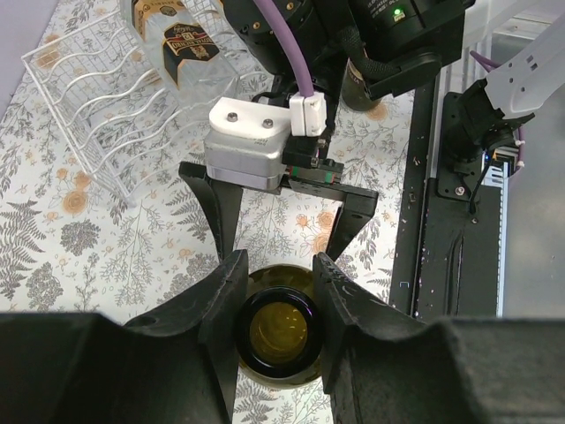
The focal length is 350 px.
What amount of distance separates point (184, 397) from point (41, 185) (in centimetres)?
63.6

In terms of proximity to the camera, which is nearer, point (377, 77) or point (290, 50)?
point (290, 50)

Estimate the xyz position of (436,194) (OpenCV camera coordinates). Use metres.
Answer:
(0.251, -0.034, 0.564)

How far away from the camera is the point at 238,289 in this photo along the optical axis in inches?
4.93

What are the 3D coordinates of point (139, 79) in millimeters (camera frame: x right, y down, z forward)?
(-261, -244, 616)

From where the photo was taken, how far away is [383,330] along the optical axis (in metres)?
0.067

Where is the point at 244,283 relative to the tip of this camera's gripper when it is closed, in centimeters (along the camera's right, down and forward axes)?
(-1.4, 0.8, -1.3)

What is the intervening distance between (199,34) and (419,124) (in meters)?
0.399

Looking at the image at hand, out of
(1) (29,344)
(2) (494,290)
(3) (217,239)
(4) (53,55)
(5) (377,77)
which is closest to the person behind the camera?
(1) (29,344)

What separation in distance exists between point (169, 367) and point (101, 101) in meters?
0.673

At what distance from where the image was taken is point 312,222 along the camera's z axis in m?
0.553

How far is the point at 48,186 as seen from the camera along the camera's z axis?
22.21 inches

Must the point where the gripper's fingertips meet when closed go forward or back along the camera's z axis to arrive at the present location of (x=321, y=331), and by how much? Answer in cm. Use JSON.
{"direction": "back", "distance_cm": 3.5}

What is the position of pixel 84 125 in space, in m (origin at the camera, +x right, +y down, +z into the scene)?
(-0.348, -0.156, 0.594)

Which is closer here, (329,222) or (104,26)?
(329,222)

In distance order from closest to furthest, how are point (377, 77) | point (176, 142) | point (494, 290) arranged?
point (377, 77)
point (494, 290)
point (176, 142)

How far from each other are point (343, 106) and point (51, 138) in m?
0.511

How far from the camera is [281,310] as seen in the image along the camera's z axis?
0.370 feet

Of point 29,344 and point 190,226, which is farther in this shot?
point 190,226

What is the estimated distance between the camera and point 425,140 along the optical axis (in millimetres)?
604

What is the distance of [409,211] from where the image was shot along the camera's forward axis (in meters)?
0.570

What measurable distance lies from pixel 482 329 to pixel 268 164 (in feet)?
0.494

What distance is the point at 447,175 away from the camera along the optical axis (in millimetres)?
567

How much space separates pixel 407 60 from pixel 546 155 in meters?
0.508

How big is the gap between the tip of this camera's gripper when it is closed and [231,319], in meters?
0.043

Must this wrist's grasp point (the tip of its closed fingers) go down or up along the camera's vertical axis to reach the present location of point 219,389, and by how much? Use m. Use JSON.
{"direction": "down", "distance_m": 0.027}

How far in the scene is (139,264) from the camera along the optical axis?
532mm
